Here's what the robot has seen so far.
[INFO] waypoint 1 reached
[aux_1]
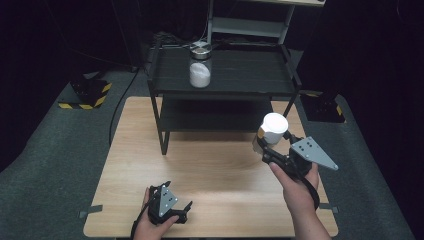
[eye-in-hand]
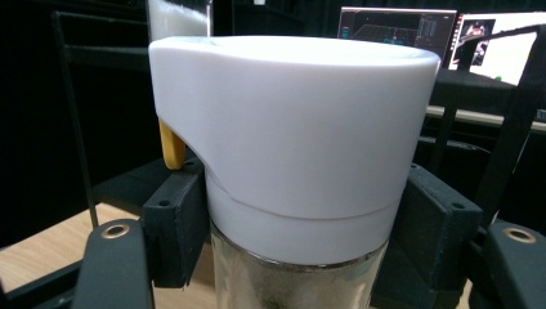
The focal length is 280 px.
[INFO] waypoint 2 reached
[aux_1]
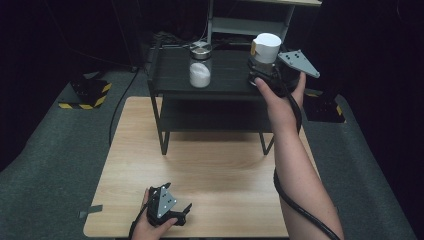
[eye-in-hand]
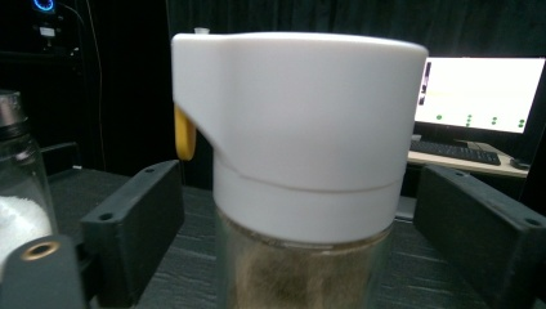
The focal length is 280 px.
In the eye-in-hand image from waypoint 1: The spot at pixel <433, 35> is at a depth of 1.724 meters.
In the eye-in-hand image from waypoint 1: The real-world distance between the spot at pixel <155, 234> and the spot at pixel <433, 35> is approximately 2.091 meters.
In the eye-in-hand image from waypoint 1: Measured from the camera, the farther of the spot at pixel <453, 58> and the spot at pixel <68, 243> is the spot at pixel <453, 58>.
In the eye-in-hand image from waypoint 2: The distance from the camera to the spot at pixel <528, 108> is 1.395 meters.
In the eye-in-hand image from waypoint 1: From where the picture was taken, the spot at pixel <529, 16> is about 1.437 meters away.
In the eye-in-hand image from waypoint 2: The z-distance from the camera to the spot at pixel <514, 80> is 1.415 meters.
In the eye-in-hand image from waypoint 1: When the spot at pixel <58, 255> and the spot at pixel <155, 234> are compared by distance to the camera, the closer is the spot at pixel <155, 234>.
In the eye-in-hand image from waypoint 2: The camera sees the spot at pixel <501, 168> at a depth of 1.228 meters.
